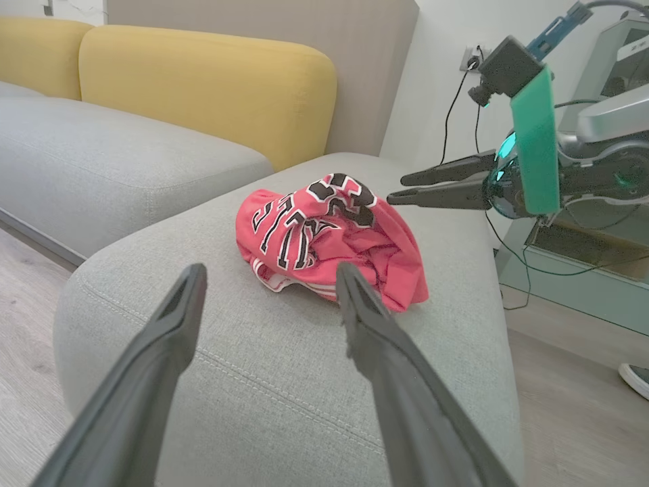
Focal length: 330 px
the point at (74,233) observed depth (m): 0.729
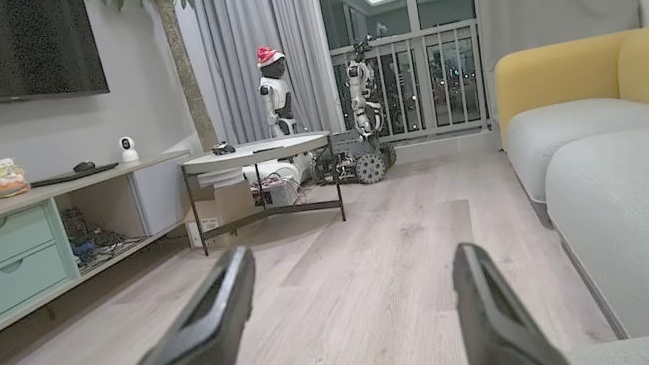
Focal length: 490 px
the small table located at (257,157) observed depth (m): 2.424
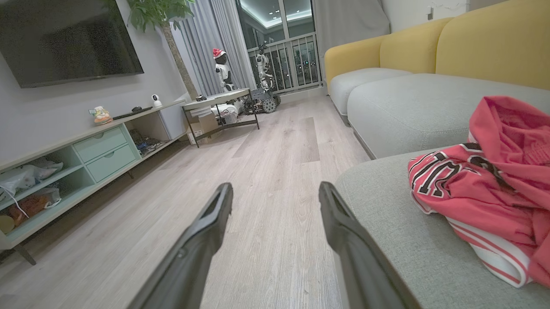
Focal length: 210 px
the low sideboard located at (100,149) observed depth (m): 1.514
